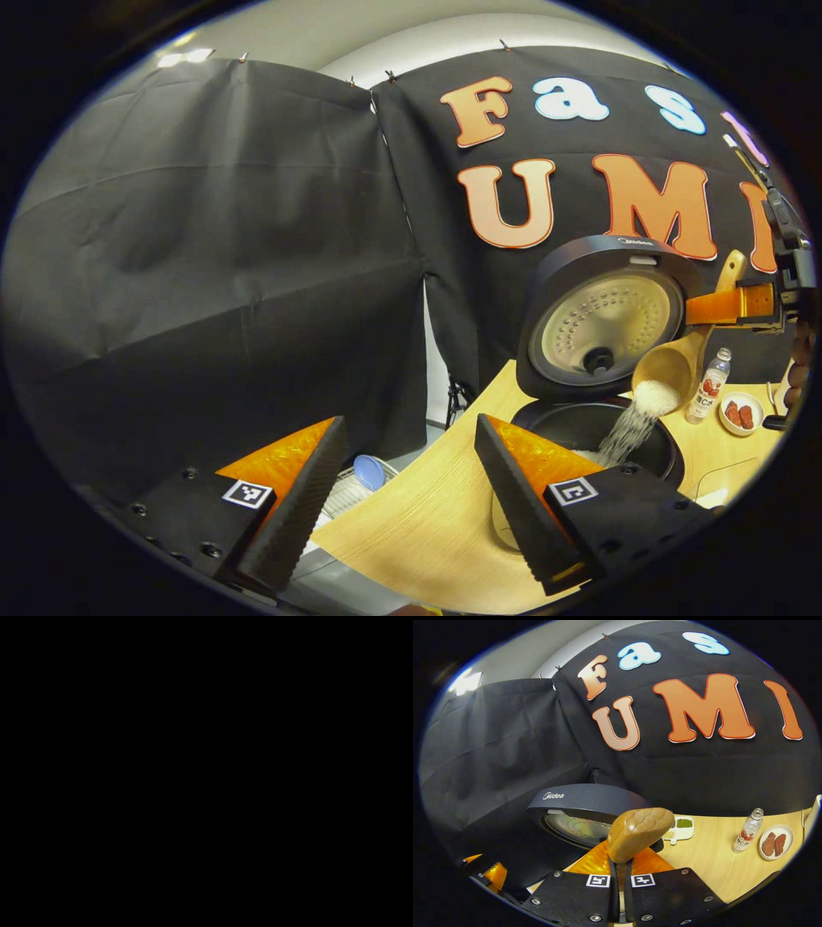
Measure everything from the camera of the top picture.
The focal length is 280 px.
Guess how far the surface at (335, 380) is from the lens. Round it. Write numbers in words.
Seventy-eight centimetres.
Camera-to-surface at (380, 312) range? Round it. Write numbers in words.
Ninety-one centimetres.
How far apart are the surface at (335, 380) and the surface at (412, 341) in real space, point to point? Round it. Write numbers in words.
Forty-four centimetres.
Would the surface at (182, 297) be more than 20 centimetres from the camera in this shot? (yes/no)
Yes.
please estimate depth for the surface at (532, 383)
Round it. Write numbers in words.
Thirty-four centimetres.
